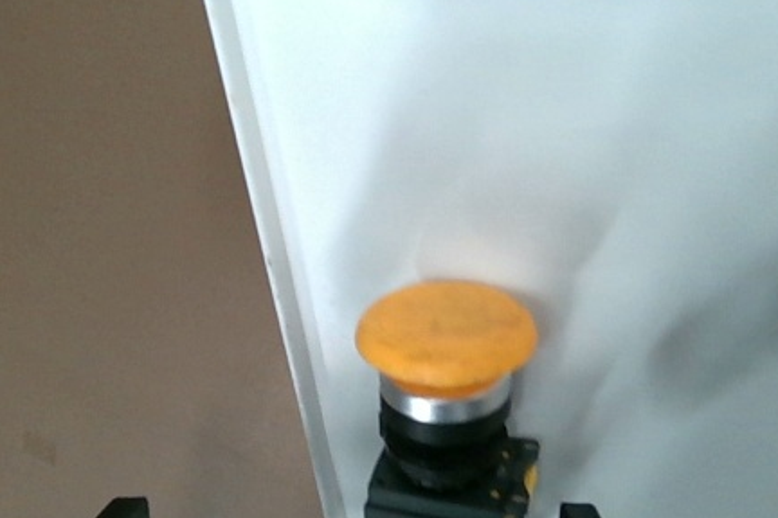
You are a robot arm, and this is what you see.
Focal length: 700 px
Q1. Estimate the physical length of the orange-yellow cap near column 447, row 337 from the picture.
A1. 4.0 centimeters

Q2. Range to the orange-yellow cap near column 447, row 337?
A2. 15.3 centimeters

